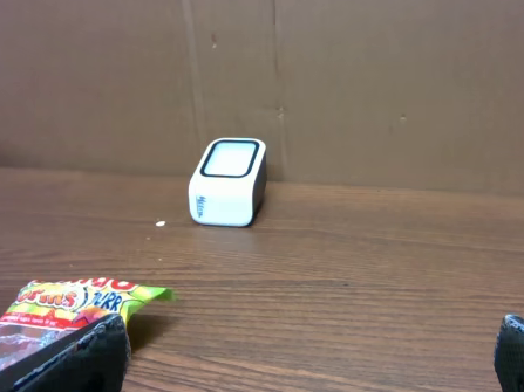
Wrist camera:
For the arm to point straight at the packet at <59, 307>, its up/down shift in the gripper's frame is 6 in down.
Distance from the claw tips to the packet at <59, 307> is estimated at 12 in.
